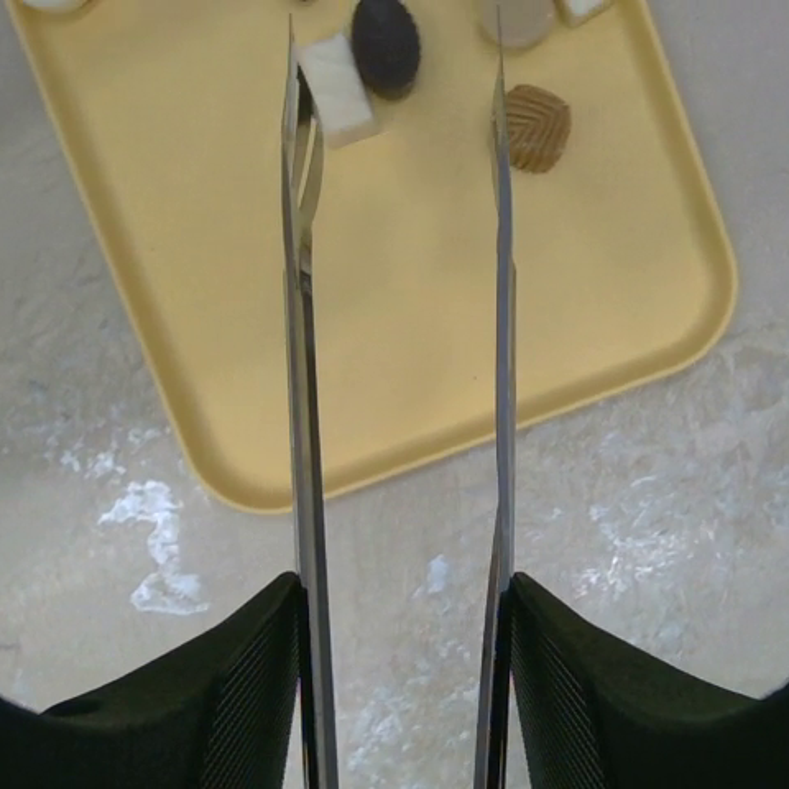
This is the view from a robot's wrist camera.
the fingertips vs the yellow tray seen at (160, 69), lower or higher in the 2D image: lower
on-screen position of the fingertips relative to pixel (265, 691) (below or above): above
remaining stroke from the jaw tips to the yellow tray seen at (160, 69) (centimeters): 20.9
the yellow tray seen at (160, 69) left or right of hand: left
